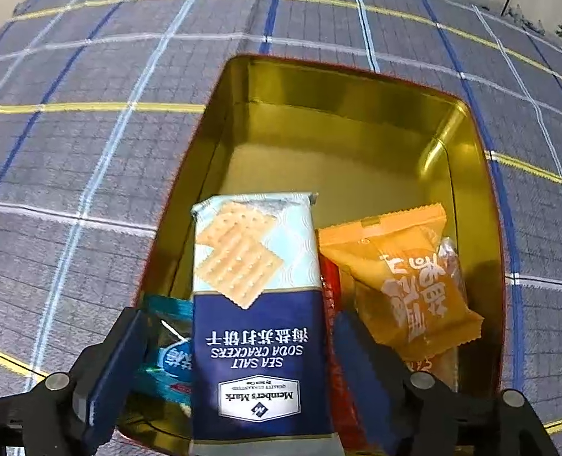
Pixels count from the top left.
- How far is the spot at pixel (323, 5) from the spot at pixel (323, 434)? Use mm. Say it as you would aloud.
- Four hundred ten millimetres
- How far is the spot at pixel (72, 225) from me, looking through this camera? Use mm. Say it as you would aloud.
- Two hundred one millimetres
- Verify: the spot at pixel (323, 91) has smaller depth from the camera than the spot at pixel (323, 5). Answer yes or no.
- Yes
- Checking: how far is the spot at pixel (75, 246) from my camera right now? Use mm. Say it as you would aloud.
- One hundred ninety-four millimetres
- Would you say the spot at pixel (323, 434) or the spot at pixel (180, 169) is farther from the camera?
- The spot at pixel (180, 169)
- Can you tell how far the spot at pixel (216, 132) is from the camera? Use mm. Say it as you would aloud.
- Two hundred thirteen millimetres
